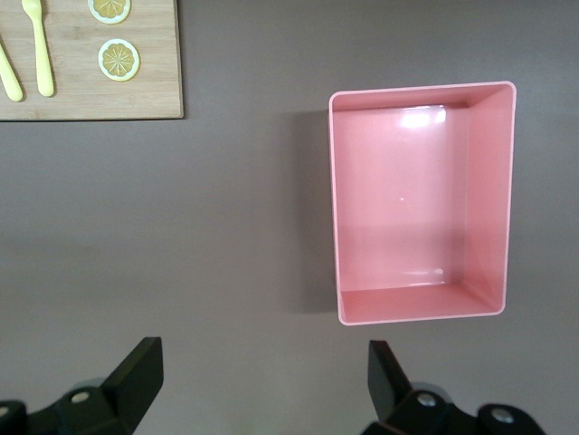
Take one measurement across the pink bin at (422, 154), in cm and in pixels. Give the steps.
Real span ≈ 24.8 cm
Edge pixels: (333, 207), (510, 199)
Span in the image = √((510 - 333)² + (207 - 199)²) = 177 px
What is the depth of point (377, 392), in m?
0.132
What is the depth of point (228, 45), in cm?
52.5
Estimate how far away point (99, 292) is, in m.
0.595
